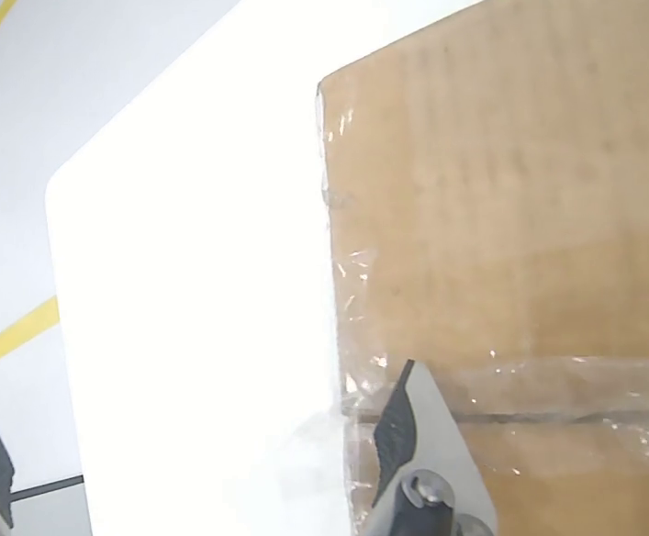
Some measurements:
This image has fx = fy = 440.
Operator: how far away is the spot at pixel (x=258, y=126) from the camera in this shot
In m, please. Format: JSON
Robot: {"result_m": 0.379}
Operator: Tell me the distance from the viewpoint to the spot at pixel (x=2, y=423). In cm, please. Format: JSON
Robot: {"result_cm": 144.0}
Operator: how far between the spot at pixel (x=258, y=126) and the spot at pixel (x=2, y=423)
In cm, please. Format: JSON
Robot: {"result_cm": 177.0}
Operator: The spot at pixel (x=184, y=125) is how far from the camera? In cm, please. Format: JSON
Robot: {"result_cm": 41.1}
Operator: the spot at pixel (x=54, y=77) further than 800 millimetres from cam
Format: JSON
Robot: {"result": true}
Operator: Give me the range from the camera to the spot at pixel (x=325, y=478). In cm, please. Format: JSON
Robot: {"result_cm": 31.2}
